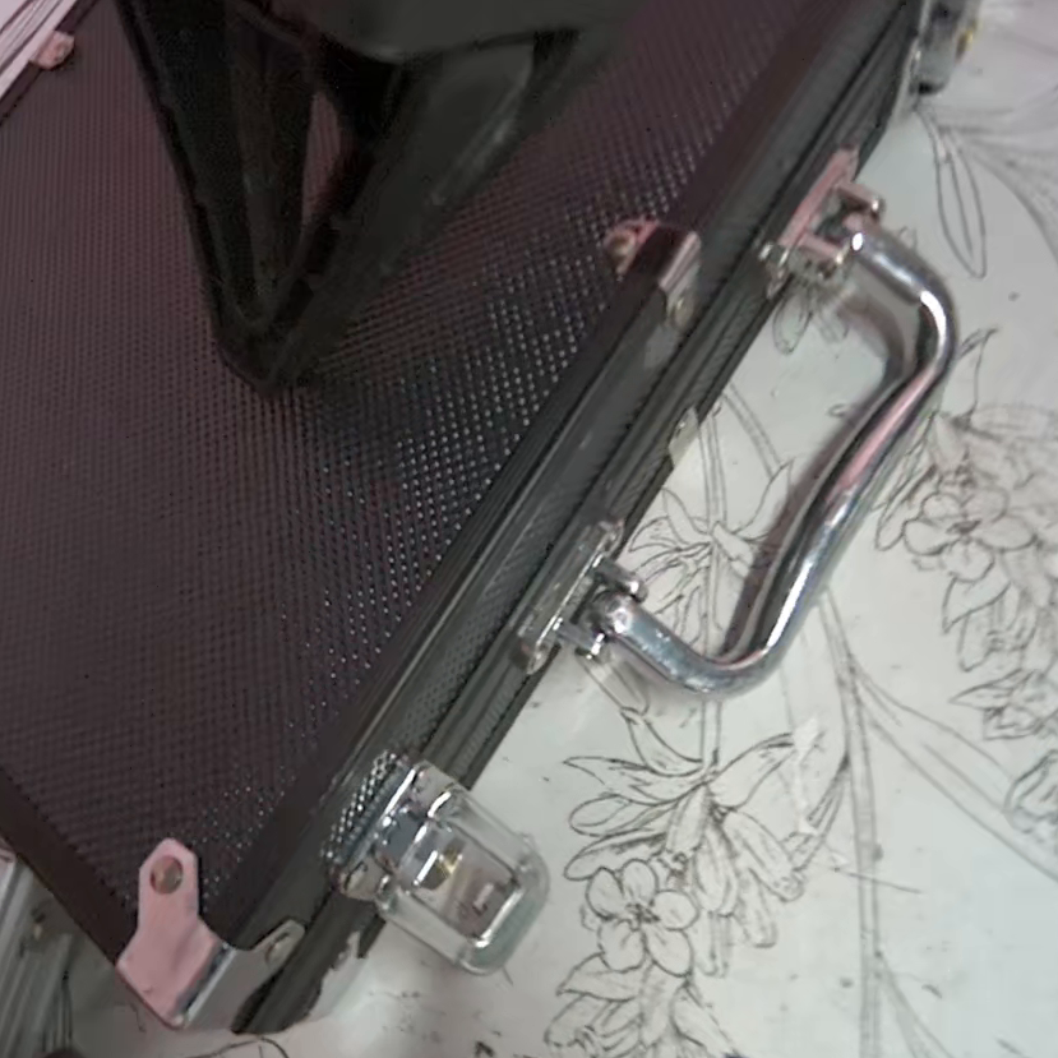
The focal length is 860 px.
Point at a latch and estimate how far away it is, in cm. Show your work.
Position in the image: (437, 877)
Edge pixels: (409, 930), (487, 809)
Size in the image = √((487 − 409)² + (930 − 809)²) = 144 px
Physical size ≈ 2.6 cm
Distance = focal length × physical size / size in the image = 860 × 2.6 / 144 = 15.5 cm
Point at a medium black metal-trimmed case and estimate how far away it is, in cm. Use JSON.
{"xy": [79, 558], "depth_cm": 17.8}
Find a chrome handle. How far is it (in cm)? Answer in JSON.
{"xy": [848, 465], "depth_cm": 18.8}
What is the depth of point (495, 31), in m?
0.09
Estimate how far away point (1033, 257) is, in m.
0.20
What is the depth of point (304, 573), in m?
0.16
